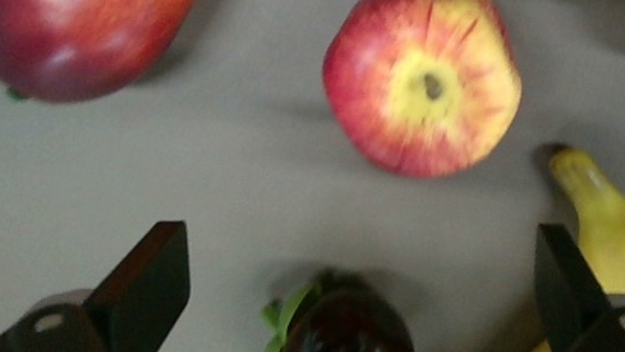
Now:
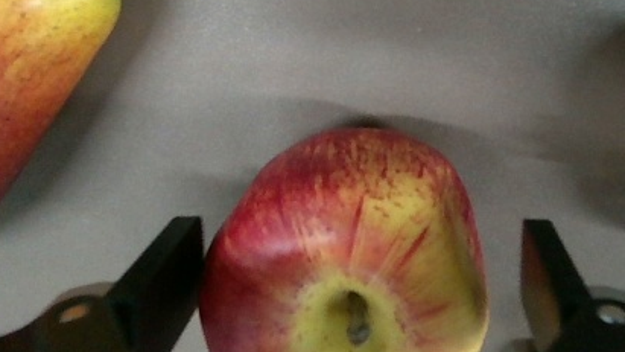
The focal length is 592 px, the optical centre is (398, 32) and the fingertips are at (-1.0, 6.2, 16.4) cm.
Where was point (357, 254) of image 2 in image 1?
[430, 38]
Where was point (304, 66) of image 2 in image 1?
out of view
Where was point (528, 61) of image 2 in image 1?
out of view
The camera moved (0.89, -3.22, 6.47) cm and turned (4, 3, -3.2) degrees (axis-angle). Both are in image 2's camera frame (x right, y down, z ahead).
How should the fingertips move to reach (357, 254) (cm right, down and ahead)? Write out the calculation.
Same point in image 1: (430, 38)
Lens distortion: small
Without the rotation = (430, 38) rotated by (-4, -3, 3.2) degrees = (397, 80)
Disparity in y = 80 - 254 = -174 px
Pixels from centre = 80 - 32 = 48 px
Depth = (focal length * move down - pixels from centre * move ahead) / disparity = (592 * (-3.22) - 48 * 6.47) / (-174) = (-1906.24 - 310.56) / (-174) = -2216.8 / (-174) = 12.7 cm
Right of the camera = (x - centre x) * depth / focal length = (357 - 398) * 12.7 / 592 = -0.9 cm
Down from the camera = (y - centre y) * depth / focal length = (254 - 32) * 12.7 / 592 = 4.8 cm
Offset = (right, down, depth) - fingertips = (-0.9, 4.8, 12.7) - (-1.0, 6.2, 16.4) = (0.1, -1.4, -3.7) cm
Between the fingers? maybe
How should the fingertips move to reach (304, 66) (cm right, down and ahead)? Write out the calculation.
Same point in image 1: out of view, so can't triangulate
Estimated depth: about 18.6 cm
Right of the camera = (x - centre x) * depth / focal length = (304 - 398) * 18.6 / 592 = -3.0 cm
Down from the camera = (y - centre y) * depth / focal length = (66 - 32) * 18.6 / 592 = 1.1 cm
Offset = (right, down, depth) - fingertips = (-3.0, 1.1, 18.6) - (-1.0, 6.2, 16.4) = (-2.0, -5.1, 2.2) cm
Between the fingers? no
